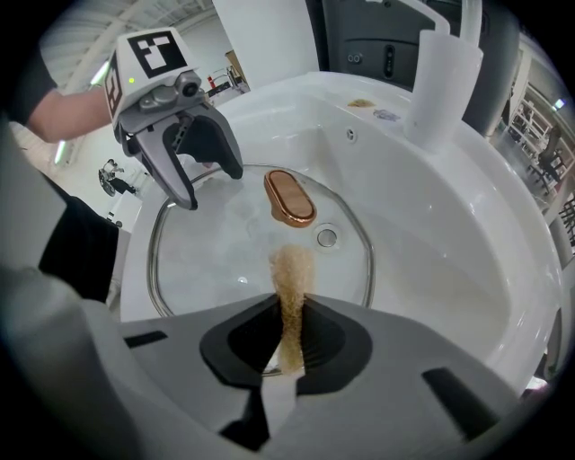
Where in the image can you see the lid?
[234, 242]

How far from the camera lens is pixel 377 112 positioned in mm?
142

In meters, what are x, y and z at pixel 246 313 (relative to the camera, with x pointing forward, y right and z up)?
(0.068, -0.025, -0.050)

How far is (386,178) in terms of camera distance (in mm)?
150

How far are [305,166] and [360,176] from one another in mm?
144

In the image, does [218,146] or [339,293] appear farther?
[339,293]

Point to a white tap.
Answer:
[440, 84]

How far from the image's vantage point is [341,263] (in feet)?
0.76

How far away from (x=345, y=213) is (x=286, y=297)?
224 mm

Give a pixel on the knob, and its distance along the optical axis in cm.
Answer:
(289, 198), 12.5 cm

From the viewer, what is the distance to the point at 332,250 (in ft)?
0.81

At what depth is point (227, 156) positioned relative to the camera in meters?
0.16

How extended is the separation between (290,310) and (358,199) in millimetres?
216

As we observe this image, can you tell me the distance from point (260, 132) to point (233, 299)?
36.6 centimetres

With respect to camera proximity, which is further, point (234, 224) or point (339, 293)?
point (234, 224)

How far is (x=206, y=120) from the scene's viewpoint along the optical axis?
0.13 m

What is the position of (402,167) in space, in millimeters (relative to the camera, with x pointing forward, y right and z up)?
(122, 128, 66)

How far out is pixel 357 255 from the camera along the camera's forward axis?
228 millimetres

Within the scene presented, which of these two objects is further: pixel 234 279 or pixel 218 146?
pixel 234 279

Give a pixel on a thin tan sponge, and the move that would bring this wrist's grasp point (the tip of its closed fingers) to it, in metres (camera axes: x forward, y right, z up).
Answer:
(291, 288), offset (-0.015, 0.008, 0.008)

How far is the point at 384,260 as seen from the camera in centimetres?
19.1
